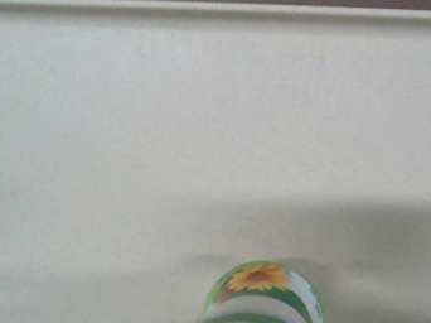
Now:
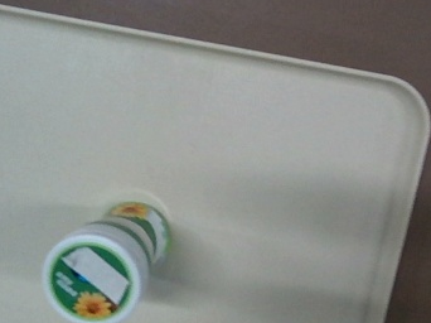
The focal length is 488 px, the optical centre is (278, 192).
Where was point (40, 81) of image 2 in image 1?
[77, 101]
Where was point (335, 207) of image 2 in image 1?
out of view
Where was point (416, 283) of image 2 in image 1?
out of view
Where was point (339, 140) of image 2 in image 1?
out of view
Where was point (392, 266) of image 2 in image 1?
out of view
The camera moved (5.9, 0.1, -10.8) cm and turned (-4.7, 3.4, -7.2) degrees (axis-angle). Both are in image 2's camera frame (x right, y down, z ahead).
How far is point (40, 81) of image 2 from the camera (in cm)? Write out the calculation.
Same point in image 1: (77, 101)
Lens distortion: small
Corrected for the turn = (77, 101) rotated by (4.7, -3.4, 7.2) degrees = (54, 28)
Parallax in y = 28 - 81 = -53 px
Pixels from centre = 28 - 192 = -164 px
Depth = (focal length * move down - pixels from centre * move ahead) / parallax = (488 * 0.1 - (-164) * (-10.8)) / (-53) = (48.8 - 1771.2) / (-53) = -1722.4 / (-53) = 32.5 cm
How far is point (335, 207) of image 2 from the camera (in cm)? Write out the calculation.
Same point in image 1: out of view, so can't triangulate
Estimated depth: about 34.0 cm
